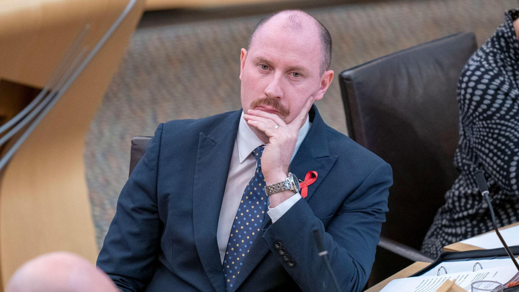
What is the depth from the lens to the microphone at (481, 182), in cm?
600.4
